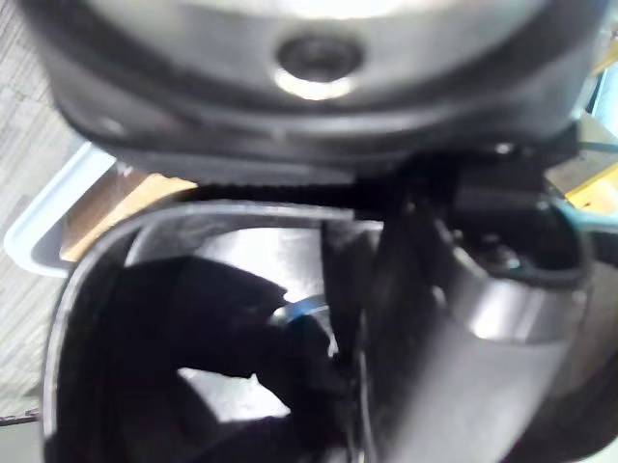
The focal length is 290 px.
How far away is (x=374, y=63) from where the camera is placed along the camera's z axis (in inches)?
1.75

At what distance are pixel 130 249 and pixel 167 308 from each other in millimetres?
43

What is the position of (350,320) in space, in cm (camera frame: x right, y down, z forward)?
(1.2, 3.2, 12.5)

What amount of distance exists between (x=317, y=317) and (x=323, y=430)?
0.176 feet

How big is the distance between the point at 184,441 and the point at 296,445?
0.172 ft

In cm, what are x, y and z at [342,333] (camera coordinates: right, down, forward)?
(1.0, 3.9, 13.2)

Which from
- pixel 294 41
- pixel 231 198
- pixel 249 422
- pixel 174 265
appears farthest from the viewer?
pixel 249 422

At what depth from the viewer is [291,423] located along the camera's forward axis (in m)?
0.148

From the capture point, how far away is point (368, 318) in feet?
0.250

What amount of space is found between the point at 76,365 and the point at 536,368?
0.120 meters

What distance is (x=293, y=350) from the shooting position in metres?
0.145

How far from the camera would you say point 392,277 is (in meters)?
0.061

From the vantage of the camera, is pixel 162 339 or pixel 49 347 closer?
pixel 49 347

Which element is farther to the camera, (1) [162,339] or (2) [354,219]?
(1) [162,339]

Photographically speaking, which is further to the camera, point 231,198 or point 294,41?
point 231,198

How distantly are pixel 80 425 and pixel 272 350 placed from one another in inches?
2.98

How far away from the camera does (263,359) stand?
14.8 centimetres

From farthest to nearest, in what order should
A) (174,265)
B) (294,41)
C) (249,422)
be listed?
(249,422) → (174,265) → (294,41)

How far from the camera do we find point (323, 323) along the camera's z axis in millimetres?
141

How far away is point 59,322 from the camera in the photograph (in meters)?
0.076

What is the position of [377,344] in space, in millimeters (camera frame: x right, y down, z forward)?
(13, 23, 69)

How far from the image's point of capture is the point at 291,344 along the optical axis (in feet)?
0.473

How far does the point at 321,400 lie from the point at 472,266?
0.124 meters
